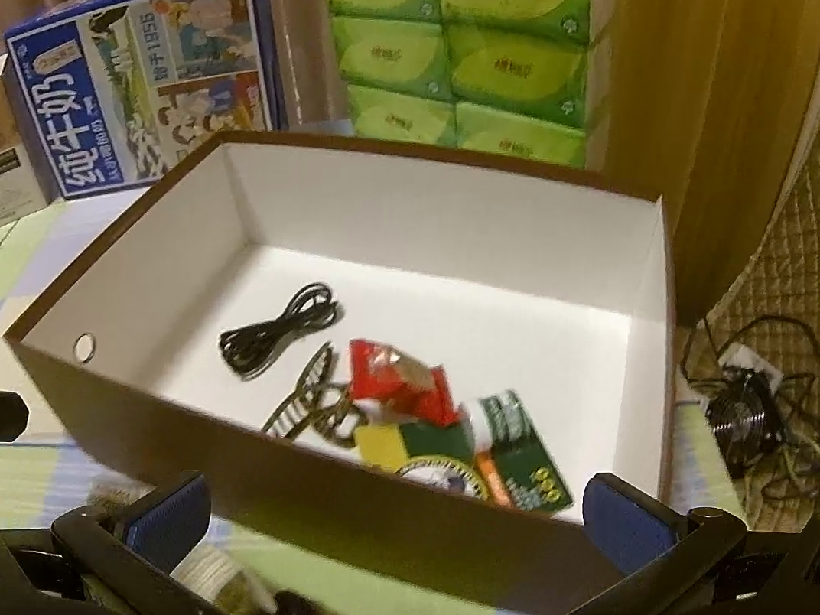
How far from the red snack packet located at (388, 375) is the blue milk carton box located at (128, 75)?

Around 0.43 meters

What's the grasp width for the red snack packet?

Around 0.03 meters

How far does the blue milk carton box lie from the point of view of this shot?

Around 0.50 meters

In the real world, how long is the red snack packet?

Around 0.07 meters

Give me the depth of the red snack packet.

Around 0.34 meters

